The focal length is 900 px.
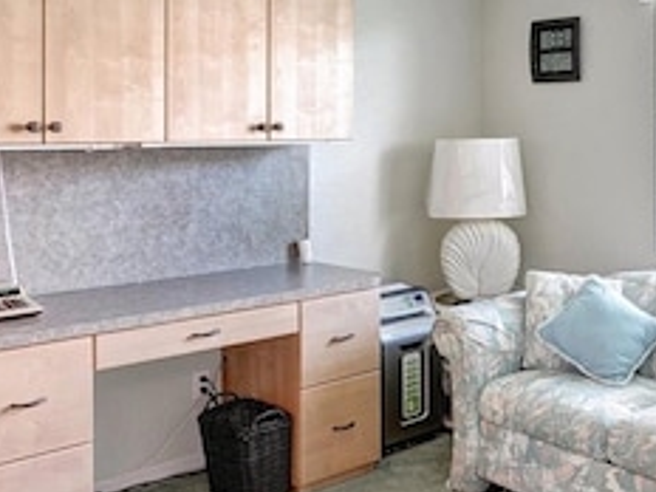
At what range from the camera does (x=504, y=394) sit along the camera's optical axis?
3268 millimetres

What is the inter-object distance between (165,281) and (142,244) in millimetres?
169

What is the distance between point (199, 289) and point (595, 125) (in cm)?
191

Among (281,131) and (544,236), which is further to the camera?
(544,236)

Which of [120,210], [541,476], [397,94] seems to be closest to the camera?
[541,476]

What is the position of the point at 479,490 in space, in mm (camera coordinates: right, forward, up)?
(588, 3456, -926)

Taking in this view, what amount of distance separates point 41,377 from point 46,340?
11 centimetres

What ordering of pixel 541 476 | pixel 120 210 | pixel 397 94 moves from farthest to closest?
pixel 397 94, pixel 120 210, pixel 541 476

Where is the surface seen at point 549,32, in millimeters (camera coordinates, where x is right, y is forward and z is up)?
(1079, 4201, 1044)

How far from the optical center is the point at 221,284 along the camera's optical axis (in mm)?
3677

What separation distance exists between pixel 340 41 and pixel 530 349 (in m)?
1.50

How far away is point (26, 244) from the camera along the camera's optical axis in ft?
11.6

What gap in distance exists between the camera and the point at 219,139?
3508 millimetres

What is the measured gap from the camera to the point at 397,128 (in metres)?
4.42

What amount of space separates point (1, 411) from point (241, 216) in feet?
4.41

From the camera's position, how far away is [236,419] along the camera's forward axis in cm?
357

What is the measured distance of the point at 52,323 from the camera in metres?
3.08

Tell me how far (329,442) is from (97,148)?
1395 mm

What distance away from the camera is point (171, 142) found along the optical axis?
134 inches

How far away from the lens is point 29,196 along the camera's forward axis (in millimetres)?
3518

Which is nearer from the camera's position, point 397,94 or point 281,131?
point 281,131

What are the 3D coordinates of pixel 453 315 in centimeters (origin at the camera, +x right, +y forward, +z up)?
(49, 346, -26)
